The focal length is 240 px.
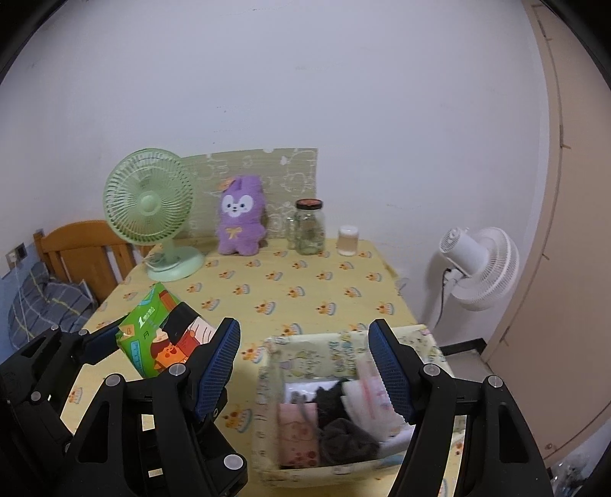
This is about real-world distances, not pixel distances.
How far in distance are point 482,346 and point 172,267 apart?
157.9 cm

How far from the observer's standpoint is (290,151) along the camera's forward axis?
2.008 feet

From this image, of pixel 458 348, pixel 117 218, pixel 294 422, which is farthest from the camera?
pixel 458 348

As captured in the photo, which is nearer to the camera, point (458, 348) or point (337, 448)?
point (337, 448)

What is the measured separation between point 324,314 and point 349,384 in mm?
194

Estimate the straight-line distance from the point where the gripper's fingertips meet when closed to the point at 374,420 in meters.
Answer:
0.142

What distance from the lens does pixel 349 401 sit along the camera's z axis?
217 millimetres

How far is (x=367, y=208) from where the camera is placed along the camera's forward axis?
2.280 feet

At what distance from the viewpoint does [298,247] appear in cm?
64.0

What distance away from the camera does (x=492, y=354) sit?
953mm

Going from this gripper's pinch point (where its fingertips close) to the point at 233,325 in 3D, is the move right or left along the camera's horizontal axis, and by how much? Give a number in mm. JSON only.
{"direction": "left", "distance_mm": 35}

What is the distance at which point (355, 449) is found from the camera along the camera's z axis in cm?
15.6

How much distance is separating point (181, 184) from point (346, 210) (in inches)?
18.63

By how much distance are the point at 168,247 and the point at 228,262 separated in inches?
6.67

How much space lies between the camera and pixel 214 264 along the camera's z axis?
1.935 ft

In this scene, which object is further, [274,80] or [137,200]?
[274,80]

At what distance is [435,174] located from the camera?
2.102 feet

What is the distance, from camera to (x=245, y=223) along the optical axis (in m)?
0.604

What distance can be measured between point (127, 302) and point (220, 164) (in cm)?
45.5

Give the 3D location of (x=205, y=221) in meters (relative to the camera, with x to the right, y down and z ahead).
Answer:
(-0.313, -0.129, 0.700)

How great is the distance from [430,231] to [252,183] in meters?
0.604

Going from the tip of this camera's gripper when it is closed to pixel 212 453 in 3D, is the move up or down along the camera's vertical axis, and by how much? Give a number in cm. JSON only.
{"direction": "down", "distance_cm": 3.3}

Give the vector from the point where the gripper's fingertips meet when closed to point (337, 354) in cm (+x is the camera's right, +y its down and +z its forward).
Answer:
(3.8, 7.1, 12.8)

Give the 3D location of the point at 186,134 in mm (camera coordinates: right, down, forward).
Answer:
(-349, -382, 565)

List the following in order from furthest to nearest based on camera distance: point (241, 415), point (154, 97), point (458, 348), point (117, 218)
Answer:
point (458, 348) > point (154, 97) > point (117, 218) > point (241, 415)

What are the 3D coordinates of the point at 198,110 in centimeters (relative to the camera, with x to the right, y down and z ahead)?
(-30.8, -44.3, 53.3)

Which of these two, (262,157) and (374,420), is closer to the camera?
(374,420)
